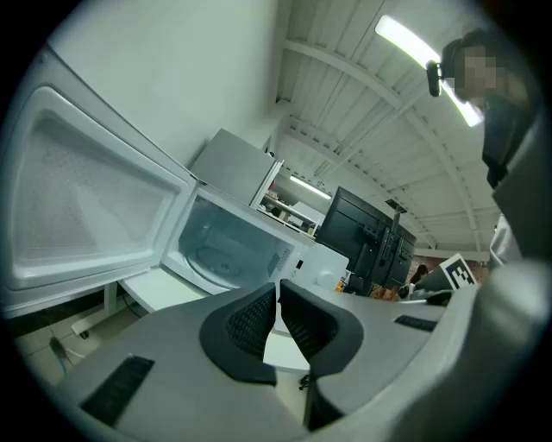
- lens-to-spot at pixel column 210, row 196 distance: 30.2 cm
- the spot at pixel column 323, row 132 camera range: 191.4 cm
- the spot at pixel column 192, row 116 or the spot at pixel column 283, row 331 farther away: the spot at pixel column 192, row 116
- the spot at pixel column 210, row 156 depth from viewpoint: 81.0 cm
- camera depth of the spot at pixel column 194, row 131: 67.7 cm
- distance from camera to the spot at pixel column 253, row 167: 89.7 cm
